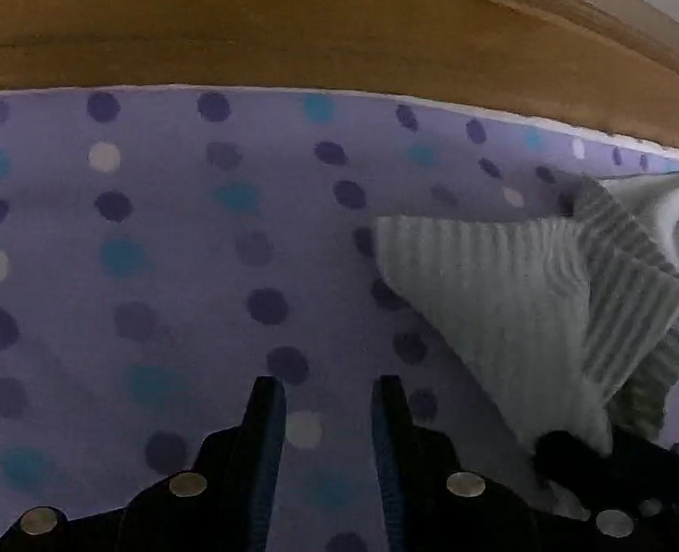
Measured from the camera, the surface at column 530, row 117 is 25.0 cm away.
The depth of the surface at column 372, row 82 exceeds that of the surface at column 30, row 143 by 6.5 cm.
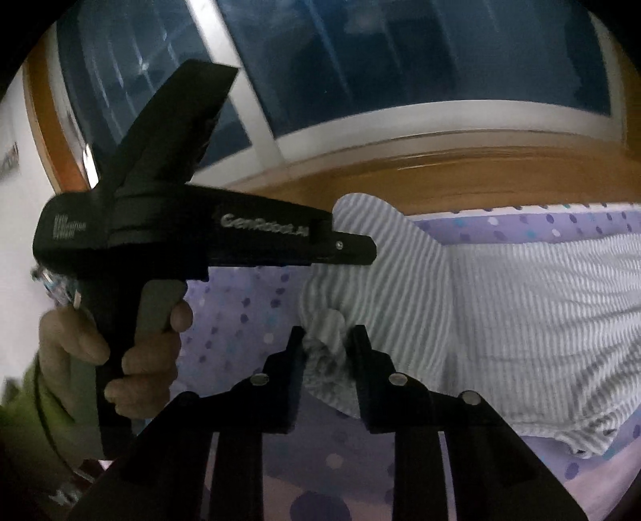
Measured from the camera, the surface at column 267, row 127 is 30.4 cm away.
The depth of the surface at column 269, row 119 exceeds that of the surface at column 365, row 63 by 7.8 cm.
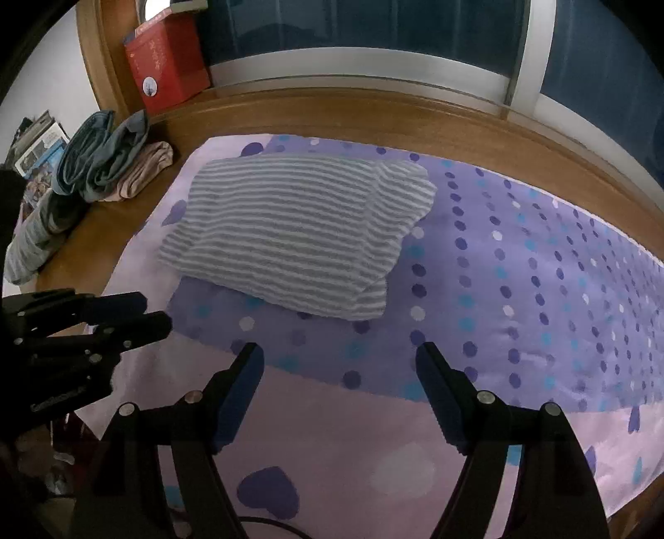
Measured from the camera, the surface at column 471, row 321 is 17.8 cm away.
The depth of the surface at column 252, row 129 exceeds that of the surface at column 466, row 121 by 8.1 cm.
